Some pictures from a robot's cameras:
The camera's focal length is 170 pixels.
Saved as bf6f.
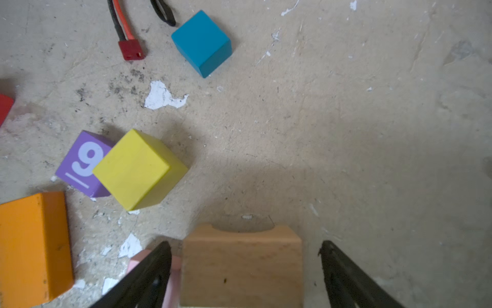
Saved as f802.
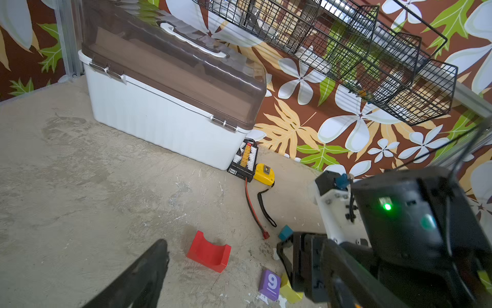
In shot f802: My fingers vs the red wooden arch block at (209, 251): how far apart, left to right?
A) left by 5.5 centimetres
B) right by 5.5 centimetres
A)
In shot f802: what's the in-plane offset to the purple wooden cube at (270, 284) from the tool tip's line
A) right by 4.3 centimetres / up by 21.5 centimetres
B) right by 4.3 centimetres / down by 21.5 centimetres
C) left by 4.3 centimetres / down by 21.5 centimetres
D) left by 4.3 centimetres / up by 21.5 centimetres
B)
